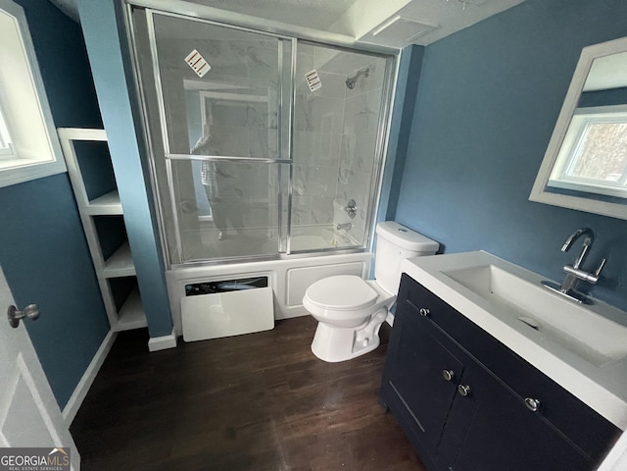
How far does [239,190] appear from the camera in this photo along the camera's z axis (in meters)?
2.29

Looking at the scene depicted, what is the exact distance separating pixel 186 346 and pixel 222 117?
1.76 m

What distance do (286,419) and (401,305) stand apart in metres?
0.86

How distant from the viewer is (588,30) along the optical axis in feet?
3.04

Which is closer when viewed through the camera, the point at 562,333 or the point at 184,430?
the point at 562,333

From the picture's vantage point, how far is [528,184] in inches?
45.0

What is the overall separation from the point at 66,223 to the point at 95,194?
14.1 inches

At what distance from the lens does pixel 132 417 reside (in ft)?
4.33

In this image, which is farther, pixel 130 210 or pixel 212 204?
pixel 212 204

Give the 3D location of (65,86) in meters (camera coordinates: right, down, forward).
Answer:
(-1.40, -0.84, 1.43)

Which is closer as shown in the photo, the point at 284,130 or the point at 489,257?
the point at 489,257

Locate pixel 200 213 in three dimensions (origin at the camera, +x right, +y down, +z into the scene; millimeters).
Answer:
(-950, -185, 2129)

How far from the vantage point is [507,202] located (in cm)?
123

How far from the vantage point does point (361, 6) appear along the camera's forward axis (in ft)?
5.04

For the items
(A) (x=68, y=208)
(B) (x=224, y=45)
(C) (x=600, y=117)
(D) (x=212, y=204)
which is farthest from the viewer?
(D) (x=212, y=204)

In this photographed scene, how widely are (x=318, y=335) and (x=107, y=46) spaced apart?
6.34ft

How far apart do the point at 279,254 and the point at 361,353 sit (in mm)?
930

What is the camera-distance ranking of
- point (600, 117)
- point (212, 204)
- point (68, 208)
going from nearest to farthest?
point (600, 117) → point (68, 208) → point (212, 204)

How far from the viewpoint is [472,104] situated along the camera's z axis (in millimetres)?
1368

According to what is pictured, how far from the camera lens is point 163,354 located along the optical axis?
1.70 metres

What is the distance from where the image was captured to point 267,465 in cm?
116

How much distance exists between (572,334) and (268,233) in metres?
1.90

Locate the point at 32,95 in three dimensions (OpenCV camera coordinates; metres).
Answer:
(-1.33, -0.66, 1.21)
